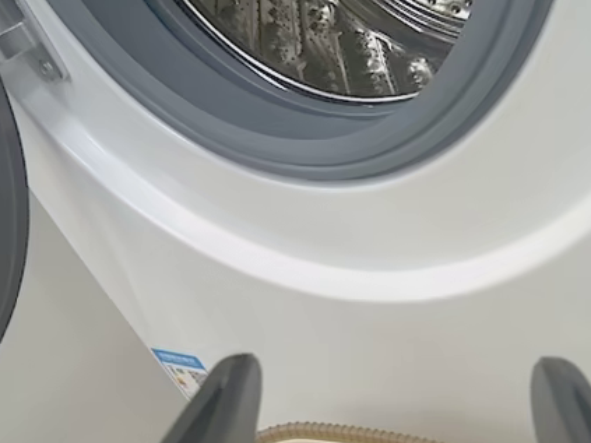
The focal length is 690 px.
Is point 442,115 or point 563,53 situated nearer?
point 563,53

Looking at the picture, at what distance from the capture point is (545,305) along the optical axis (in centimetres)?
35.8

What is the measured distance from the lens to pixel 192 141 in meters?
0.471

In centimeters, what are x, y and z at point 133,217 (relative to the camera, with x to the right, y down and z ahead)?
(-11.9, -0.2, 52.8)

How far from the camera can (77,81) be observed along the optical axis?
1.639 feet

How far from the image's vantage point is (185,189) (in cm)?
50.5

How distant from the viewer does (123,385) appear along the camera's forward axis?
0.883 meters

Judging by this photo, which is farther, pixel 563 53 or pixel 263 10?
pixel 263 10

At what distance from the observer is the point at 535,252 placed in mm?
347

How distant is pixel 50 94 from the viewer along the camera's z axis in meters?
0.519

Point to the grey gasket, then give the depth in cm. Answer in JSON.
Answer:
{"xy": [516, 14], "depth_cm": 29.7}

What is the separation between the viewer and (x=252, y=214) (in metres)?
0.480

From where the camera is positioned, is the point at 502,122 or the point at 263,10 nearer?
the point at 502,122

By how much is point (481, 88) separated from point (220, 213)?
0.751 ft

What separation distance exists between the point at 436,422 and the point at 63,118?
1.135 feet

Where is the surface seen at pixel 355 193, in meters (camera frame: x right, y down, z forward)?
(0.036, -0.016, 0.417)

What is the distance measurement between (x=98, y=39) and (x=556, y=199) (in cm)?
29.7

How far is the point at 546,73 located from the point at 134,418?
0.668 metres
